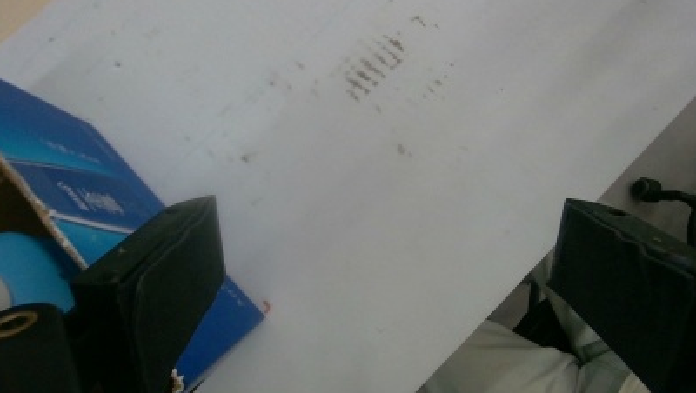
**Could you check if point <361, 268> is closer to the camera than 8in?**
nope

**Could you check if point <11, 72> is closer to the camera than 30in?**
yep

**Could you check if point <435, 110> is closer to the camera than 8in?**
nope

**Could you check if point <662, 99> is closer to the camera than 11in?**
nope

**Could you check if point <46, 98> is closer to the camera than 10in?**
nope

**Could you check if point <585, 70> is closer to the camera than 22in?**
yep

